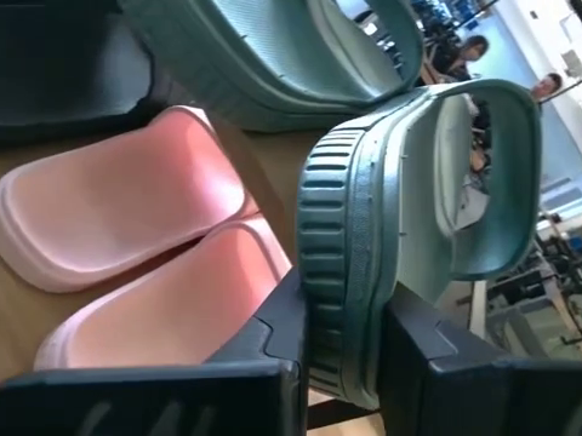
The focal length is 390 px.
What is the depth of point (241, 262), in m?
0.299
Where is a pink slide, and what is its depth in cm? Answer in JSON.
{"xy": [98, 206], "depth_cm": 23.6}
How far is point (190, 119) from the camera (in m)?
0.309
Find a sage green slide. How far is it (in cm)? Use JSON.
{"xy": [382, 237], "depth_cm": 8.4}
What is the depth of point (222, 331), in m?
0.263
